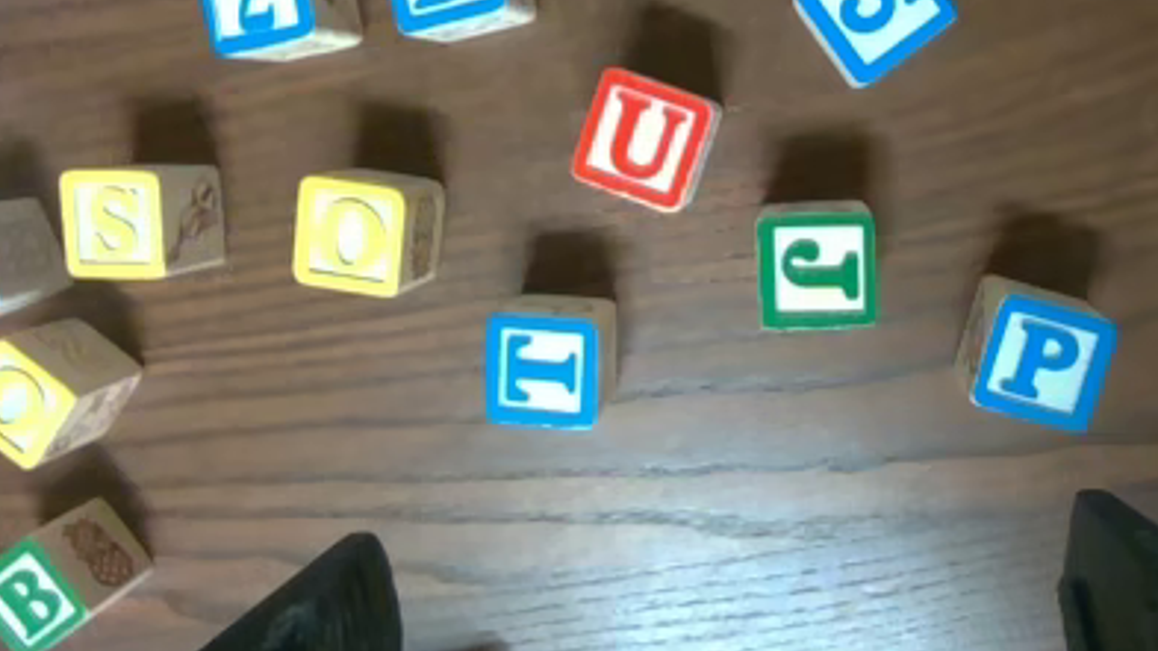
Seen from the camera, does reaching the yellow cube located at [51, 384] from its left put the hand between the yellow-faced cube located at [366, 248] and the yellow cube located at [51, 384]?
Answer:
No
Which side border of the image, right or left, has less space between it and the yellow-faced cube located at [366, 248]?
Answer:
Left
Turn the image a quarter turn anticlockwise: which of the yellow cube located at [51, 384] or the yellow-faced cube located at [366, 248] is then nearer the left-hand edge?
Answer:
The yellow-faced cube
